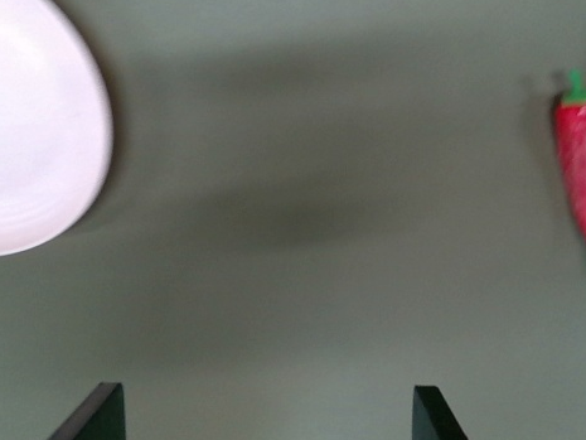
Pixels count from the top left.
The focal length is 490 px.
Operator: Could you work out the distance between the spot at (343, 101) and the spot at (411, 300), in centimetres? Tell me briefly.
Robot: Around 17.7 cm, point to point.
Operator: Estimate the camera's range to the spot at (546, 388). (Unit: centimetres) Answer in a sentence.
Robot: The spot at (546, 388) sits about 45.5 cm away.
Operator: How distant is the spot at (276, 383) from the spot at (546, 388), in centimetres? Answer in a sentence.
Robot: It comes to 25.4 cm.
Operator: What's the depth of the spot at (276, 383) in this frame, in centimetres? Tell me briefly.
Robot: 43.3 cm or so.
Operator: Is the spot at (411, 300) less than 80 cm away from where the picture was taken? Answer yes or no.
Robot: yes
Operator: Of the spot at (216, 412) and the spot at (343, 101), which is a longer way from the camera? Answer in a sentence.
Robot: It would be the spot at (216, 412).
